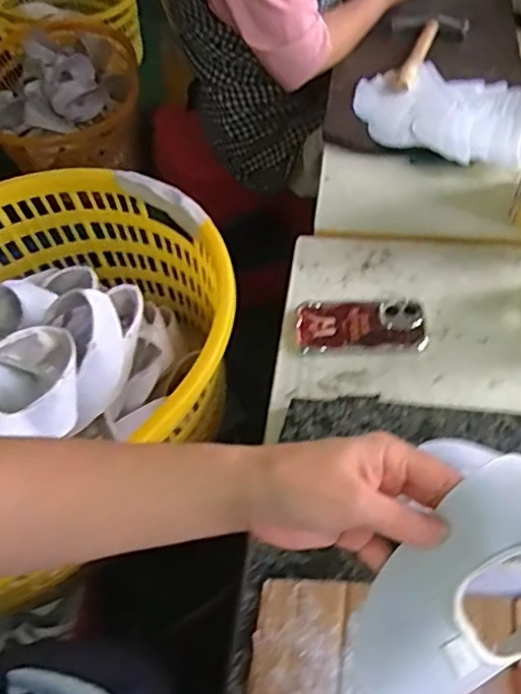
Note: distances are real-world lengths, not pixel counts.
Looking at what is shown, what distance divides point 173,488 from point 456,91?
910mm

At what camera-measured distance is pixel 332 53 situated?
1057 millimetres

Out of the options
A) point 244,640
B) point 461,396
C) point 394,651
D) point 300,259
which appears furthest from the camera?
point 300,259

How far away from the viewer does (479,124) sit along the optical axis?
3.101 feet

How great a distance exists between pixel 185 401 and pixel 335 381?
0.18 meters

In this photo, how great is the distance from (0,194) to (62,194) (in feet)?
0.26

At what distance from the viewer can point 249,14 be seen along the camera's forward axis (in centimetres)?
101.2

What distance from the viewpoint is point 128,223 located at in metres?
0.95

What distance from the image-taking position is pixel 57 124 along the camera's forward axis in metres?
1.92

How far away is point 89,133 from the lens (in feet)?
6.04

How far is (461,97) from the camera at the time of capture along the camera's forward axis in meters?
0.99

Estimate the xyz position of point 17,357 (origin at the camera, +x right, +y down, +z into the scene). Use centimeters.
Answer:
(-26.2, 1.0, 74.3)

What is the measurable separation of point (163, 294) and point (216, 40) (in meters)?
0.48

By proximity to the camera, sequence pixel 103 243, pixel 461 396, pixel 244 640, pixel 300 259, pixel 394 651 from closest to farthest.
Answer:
pixel 394 651
pixel 244 640
pixel 461 396
pixel 300 259
pixel 103 243

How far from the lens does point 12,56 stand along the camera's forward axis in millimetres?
2046

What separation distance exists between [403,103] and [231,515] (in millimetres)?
846

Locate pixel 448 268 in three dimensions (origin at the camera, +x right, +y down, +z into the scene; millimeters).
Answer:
(266, -112, 840)

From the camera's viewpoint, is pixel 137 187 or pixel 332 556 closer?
pixel 332 556

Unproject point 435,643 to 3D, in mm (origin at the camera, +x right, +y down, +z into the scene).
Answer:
(101, 170, 349)

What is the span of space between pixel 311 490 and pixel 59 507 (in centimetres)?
13.4

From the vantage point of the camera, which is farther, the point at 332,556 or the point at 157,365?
the point at 157,365

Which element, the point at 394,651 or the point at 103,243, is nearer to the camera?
the point at 394,651

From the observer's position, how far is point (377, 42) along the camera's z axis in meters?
1.09
